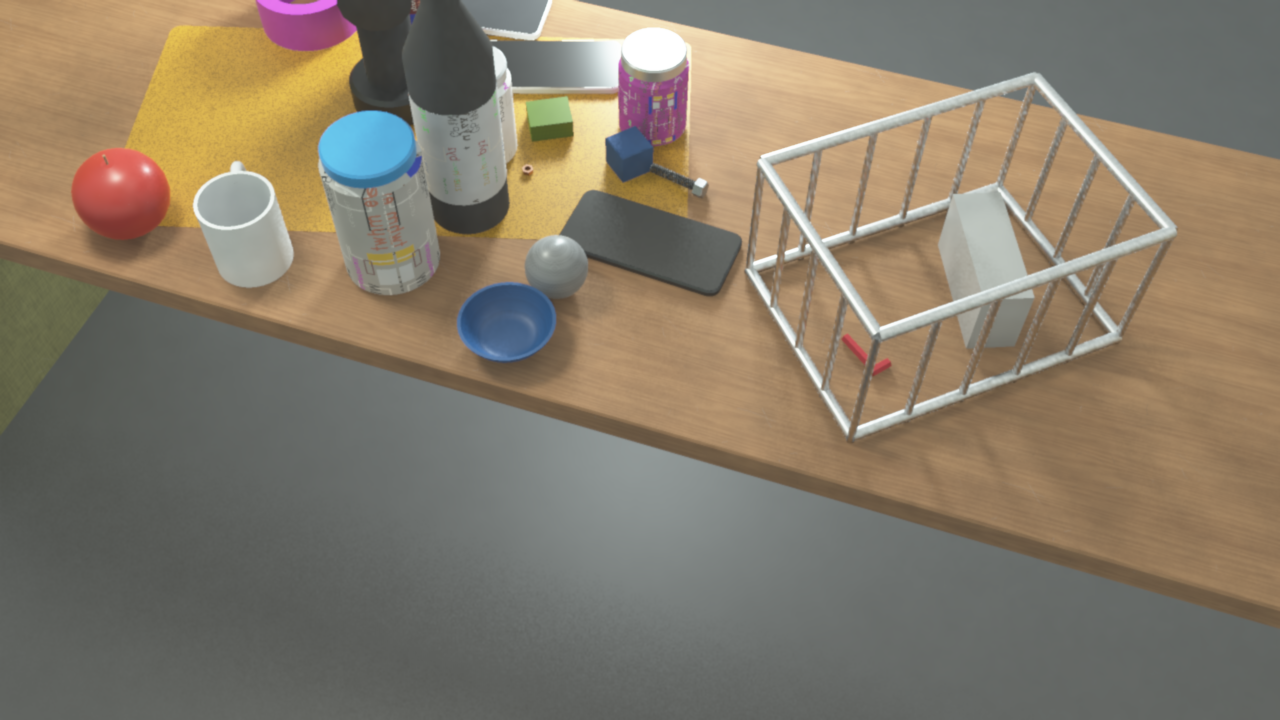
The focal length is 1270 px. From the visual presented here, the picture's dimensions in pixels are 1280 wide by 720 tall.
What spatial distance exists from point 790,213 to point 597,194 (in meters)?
0.258

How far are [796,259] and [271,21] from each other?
60.6cm

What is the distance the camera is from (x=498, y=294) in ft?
3.686

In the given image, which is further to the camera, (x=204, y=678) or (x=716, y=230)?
(x=204, y=678)

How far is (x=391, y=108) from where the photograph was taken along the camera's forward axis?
4.084 ft

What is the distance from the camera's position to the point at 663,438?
1.069 metres

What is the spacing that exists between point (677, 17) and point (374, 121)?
4.458ft

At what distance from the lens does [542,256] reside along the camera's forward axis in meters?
1.104

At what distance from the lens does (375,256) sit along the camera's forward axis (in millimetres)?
1095

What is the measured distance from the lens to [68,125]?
1270 millimetres

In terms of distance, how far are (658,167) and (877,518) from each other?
0.699 meters

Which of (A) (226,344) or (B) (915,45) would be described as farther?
(B) (915,45)

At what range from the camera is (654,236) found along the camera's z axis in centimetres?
117.8

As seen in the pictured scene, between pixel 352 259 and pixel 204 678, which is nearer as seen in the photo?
pixel 352 259

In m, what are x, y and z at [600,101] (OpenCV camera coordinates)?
(-0.040, -0.264, 1.296)

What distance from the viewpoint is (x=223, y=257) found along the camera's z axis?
1.120 m

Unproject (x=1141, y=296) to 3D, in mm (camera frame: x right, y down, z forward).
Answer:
(421, -53, 1064)
